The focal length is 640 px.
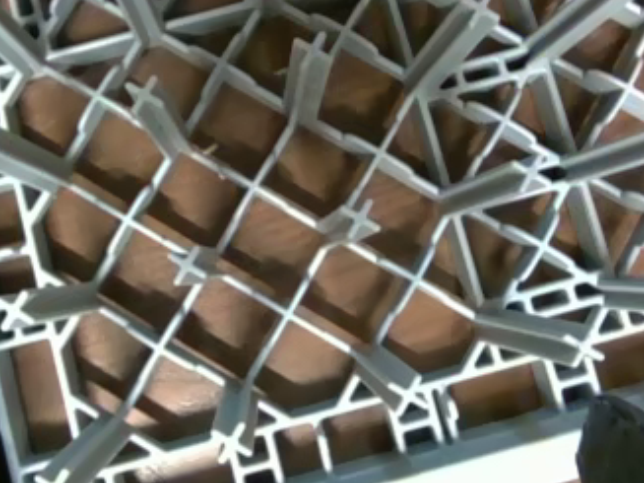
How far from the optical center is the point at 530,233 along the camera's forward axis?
271 mm

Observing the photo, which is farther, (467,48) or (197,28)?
(197,28)

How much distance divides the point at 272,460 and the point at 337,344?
0.054m

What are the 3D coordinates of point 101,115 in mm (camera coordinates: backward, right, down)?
(-266, -95, -54)

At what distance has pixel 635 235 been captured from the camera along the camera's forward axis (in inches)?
11.05

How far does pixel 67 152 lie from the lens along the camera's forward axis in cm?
26.2

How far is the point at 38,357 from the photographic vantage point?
0.268 metres

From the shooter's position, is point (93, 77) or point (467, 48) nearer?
point (467, 48)

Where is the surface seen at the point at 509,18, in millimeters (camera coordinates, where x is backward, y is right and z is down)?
(-287, 82, -98)

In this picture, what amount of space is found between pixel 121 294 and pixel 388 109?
0.470ft

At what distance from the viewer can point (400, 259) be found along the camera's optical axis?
0.282 m

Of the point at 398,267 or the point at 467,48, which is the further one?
the point at 398,267

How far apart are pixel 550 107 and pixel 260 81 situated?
0.125 metres

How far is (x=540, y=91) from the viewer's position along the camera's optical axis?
28.4cm

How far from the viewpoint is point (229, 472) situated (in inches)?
10.82

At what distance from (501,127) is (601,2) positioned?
6.2cm

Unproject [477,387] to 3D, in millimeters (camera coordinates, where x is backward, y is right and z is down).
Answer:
(-286, 66, 62)

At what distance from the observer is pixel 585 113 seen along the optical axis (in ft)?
0.952

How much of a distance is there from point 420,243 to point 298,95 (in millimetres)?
94

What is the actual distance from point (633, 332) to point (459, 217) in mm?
83

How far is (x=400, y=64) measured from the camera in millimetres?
279
